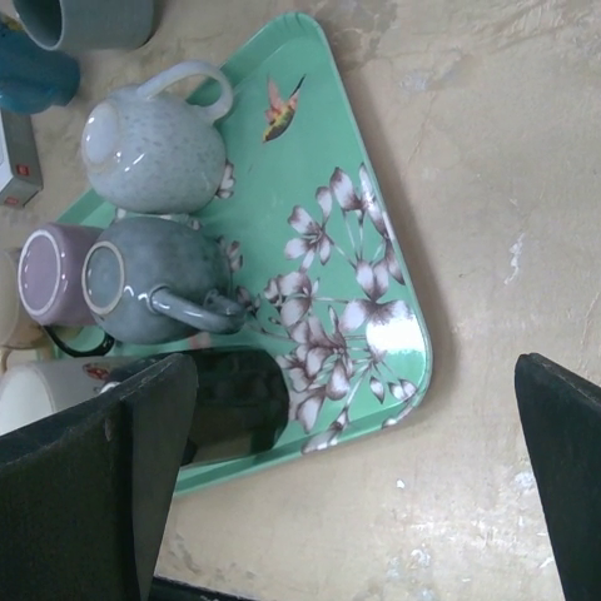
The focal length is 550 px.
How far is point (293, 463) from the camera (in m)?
0.40
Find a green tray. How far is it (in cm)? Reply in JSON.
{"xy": [293, 218], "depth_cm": 40.3}
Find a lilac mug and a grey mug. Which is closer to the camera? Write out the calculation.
Lilac mug: pixel (56, 244), depth ≈ 42.3 cm
Grey mug: pixel (157, 278), depth ≈ 37.2 cm
Depths: 37.2 < 42.3
Closer to the camera: grey mug
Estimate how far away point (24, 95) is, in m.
0.54
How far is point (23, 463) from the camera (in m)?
0.08
